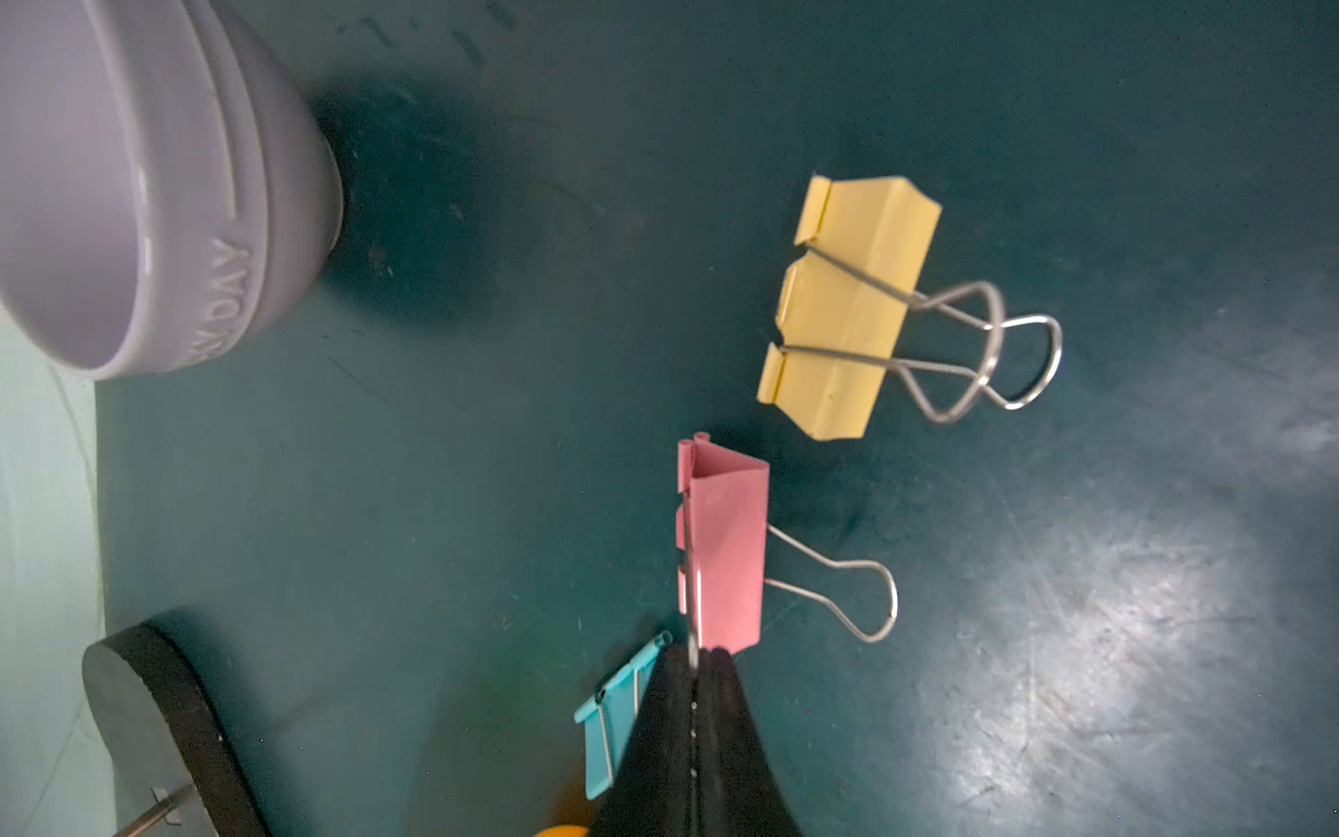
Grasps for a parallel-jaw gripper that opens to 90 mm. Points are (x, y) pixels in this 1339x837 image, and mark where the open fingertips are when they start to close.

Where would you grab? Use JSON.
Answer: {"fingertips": [[754, 237], [946, 375]]}

